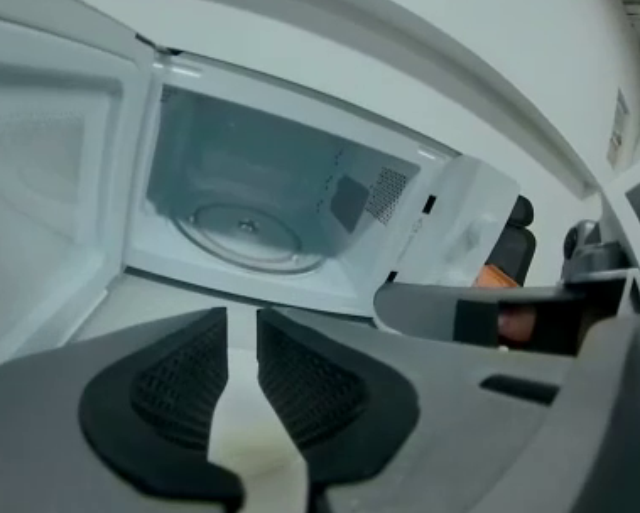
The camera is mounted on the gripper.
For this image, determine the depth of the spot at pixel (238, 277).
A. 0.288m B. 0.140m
A
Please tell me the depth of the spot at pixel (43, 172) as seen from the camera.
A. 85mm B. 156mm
A
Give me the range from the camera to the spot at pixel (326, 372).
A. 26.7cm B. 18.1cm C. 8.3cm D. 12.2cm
C
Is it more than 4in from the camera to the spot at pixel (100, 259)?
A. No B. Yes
B
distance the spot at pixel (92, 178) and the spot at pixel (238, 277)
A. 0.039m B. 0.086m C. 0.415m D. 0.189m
D
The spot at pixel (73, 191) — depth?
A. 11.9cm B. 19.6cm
A
